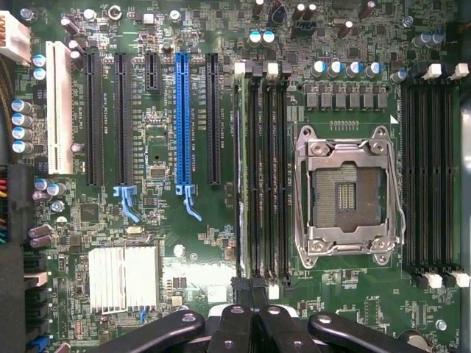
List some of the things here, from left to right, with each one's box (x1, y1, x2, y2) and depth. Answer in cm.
1. cylindrical capacitor: [11, 113, 33, 127], 19.0 cm
2. cylindrical capacitor: [11, 99, 32, 114], 19.1 cm
3. cylindrical capacitor: [12, 126, 32, 141], 19.1 cm
4. cylindrical capacitor: [12, 140, 34, 154], 19.0 cm
5. cylindrical capacitor: [28, 224, 52, 238], 19.4 cm
6. cylindrical capacitor: [29, 235, 52, 249], 19.4 cm
7. cylindrical capacitor: [46, 182, 66, 196], 19.4 cm
8. white expansion slot: [46, 41, 74, 174], 18.6 cm
9. cylindrical capacitor: [60, 17, 79, 36], 19.2 cm
10. black memory slot: [84, 52, 104, 186], 19.3 cm
11. black expansion slot: [114, 53, 133, 185], 19.6 cm
12. blue expansion slot: [175, 52, 202, 221], 19.5 cm
13. black expansion slot: [205, 53, 221, 185], 20.2 cm
14. cylindrical capacitor: [248, 31, 262, 48], 20.0 cm
15. cylindrical capacitor: [291, 4, 305, 21], 20.3 cm
16. cylindrical capacitor: [327, 61, 342, 78], 20.5 cm
17. cylindrical capacitor: [338, 21, 353, 38], 20.1 cm
18. cylindrical capacitor: [365, 62, 380, 79], 20.7 cm
19. cylindrical capacitor: [412, 32, 432, 48], 21.0 cm

